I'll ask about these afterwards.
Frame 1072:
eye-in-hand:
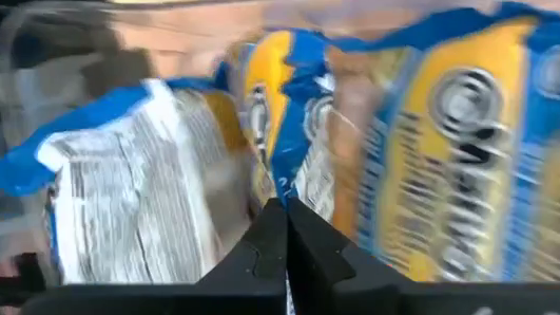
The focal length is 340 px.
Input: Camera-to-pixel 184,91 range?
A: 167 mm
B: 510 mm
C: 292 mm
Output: A
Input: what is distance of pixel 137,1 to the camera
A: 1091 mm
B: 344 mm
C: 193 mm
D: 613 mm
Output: C
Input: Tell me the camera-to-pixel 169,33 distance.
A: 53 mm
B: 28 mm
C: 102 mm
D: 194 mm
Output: D
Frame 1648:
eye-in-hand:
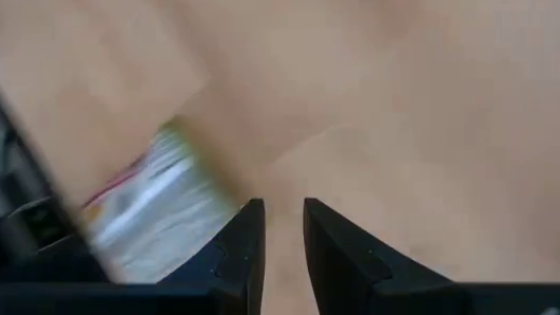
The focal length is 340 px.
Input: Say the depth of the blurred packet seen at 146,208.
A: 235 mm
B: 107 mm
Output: A
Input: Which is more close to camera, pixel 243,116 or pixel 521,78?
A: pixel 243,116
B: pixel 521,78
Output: B
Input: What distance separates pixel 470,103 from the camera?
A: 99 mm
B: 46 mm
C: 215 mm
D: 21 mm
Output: C
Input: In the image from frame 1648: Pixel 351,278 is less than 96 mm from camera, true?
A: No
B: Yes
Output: B
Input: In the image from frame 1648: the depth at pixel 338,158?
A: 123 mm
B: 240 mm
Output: B
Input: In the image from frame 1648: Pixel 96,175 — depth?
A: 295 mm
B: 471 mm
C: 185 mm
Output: A
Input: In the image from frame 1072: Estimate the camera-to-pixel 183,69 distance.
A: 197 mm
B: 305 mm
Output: A
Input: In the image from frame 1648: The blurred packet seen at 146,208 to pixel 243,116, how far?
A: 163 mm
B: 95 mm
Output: B
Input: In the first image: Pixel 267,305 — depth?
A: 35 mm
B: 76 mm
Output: A
